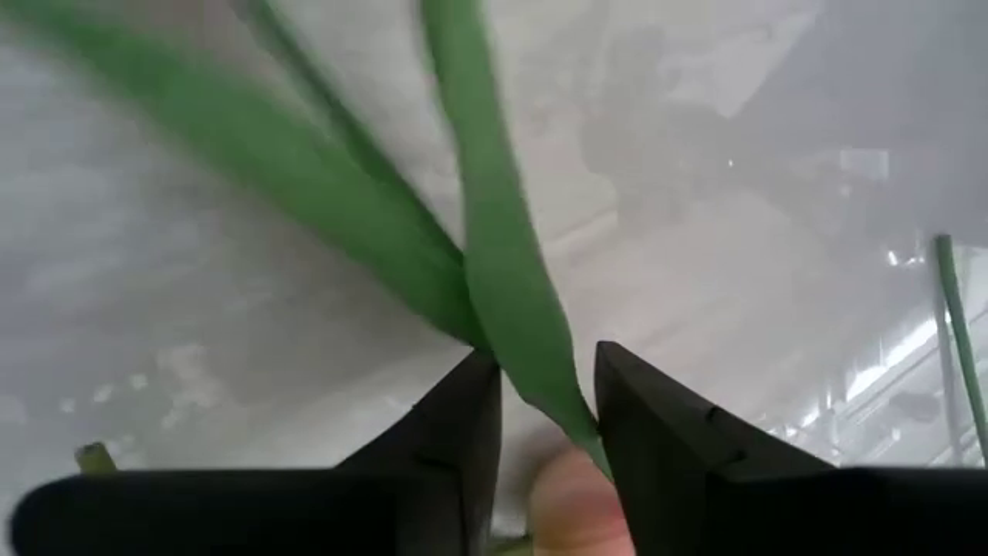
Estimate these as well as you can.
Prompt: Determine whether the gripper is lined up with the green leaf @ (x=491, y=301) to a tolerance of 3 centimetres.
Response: Yes

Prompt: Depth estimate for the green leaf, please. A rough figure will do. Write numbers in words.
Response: Twelve centimetres

